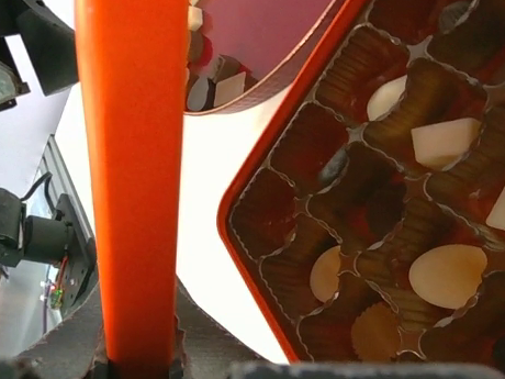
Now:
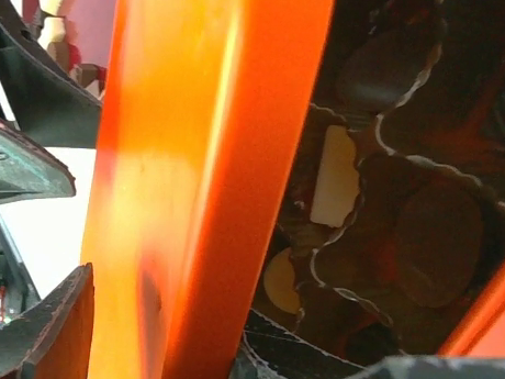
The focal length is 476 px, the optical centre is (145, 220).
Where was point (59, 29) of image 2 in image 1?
[197, 18]
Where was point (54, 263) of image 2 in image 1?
hidden
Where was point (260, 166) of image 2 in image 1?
moved
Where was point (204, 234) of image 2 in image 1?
moved
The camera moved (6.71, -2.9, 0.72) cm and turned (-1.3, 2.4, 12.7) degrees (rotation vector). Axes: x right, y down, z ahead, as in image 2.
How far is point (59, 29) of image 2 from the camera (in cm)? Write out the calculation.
Same point in image 1: (197, 18)
Lens distortion: small
Without the rotation = (197, 18) rotated by (1.3, -2.4, -12.7) degrees = (130, 1)
Disparity in x = 130 − 59 = 71 px
Pixels from centre = 130 − 145 = -15 px
Depth = (focal length × move right − pixels from centre × move ahead) ÷ disparity = (476 × 6.71 − (-15) × 0.72) ÷ 71 = (3193.96 − (-10.8)) ÷ 71 = 3204.76 ÷ 71 = 45.1 cm
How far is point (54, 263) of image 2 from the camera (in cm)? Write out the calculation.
Same point in image 1: hidden, so can't triangulate
Estimated depth ≈ 49.7 cm
